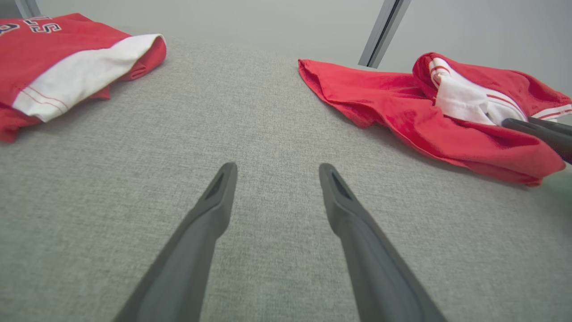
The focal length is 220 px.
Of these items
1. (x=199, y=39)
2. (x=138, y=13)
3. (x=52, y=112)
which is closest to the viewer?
(x=52, y=112)

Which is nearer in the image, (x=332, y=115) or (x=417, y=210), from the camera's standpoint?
(x=417, y=210)

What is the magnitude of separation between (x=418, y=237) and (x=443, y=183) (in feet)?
0.222

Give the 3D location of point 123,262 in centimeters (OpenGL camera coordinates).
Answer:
(-8.3, -5.6, -10.9)

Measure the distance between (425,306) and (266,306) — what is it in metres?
0.083

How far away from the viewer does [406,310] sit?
1.94 inches

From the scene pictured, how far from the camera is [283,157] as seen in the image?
0.175 metres

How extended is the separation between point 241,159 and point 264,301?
0.307 ft

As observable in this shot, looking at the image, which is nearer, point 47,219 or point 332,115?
point 47,219

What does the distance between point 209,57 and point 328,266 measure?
276mm

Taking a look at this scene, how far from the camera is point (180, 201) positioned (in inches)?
5.32

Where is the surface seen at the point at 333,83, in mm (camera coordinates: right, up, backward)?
(61, 88, -270)

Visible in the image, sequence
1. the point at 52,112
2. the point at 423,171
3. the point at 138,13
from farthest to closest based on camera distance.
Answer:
the point at 138,13
the point at 423,171
the point at 52,112

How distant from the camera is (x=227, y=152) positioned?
0.168m

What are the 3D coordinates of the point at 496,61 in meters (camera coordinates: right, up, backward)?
(0.656, 0.286, -0.637)

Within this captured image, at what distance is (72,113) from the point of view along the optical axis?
0.557 ft

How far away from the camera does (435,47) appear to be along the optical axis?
63.0 cm

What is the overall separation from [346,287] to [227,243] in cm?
7.1

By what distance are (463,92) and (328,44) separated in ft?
1.658

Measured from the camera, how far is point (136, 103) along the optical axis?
0.628 ft

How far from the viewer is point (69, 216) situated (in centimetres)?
11.8

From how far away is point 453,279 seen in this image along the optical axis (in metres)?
0.130
